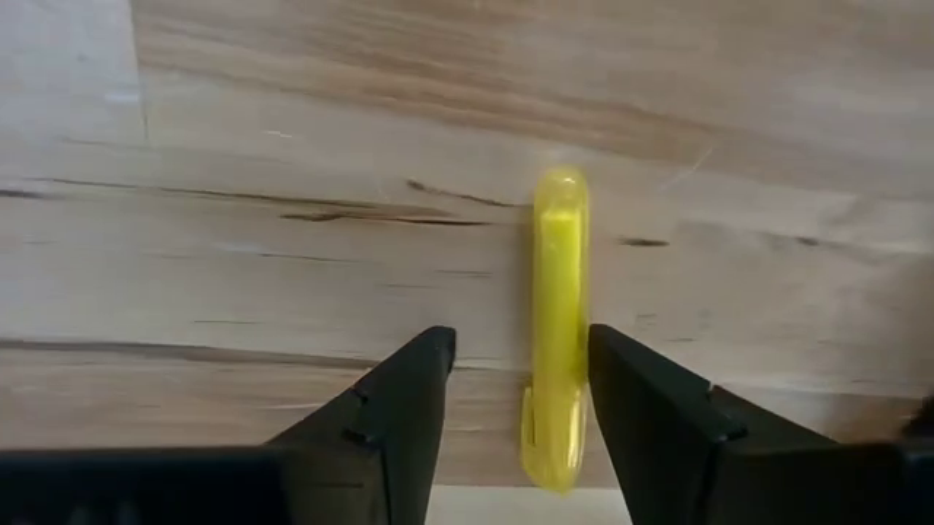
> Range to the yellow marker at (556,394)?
10.4 cm
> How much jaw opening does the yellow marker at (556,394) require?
1.2 cm
